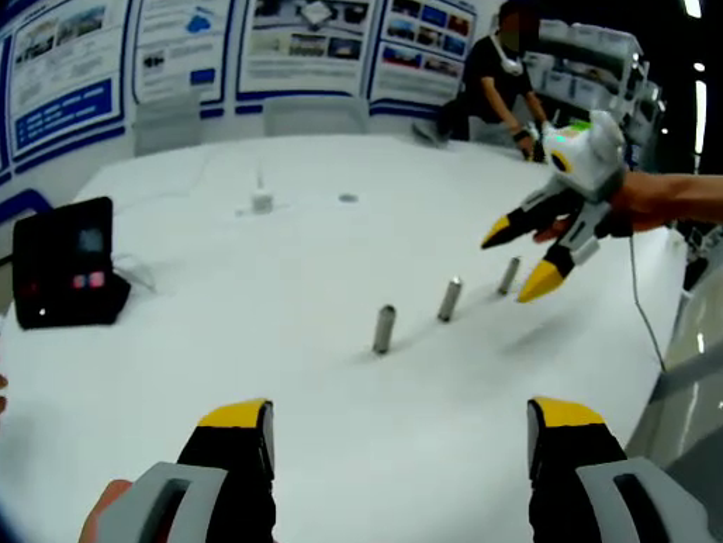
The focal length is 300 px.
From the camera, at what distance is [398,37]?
180.8 cm

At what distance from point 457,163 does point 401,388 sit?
33.97 inches

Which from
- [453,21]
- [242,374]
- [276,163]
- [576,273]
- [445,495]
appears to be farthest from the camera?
[453,21]

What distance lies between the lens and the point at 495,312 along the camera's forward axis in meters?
0.350

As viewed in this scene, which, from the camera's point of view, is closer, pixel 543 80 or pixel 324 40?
pixel 324 40

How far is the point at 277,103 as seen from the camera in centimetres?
91.7

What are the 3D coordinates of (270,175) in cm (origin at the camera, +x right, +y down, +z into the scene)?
(-21.3, -21.8, 64.3)

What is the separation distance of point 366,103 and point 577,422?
122.8cm

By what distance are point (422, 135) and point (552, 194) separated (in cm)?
90.0

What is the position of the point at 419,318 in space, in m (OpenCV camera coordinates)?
(0.066, 0.054, 0.333)

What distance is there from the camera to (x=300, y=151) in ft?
2.714

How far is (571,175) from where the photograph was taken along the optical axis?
22.2 centimetres

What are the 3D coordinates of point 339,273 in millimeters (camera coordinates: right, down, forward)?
(-28, 3, 383)

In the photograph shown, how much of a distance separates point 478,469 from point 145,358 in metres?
0.329

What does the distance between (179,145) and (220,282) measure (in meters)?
1.625

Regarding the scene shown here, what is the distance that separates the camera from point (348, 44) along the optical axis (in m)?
1.724

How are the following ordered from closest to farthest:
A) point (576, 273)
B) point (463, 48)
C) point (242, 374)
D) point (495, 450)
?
1. point (495, 450)
2. point (242, 374)
3. point (576, 273)
4. point (463, 48)

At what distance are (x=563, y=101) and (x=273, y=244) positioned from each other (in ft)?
8.388

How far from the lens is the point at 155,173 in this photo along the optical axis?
0.627 m

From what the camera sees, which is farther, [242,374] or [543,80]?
[543,80]

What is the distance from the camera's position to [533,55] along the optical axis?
2.033 meters

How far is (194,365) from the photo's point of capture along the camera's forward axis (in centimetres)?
24.8

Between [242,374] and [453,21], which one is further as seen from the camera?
[453,21]
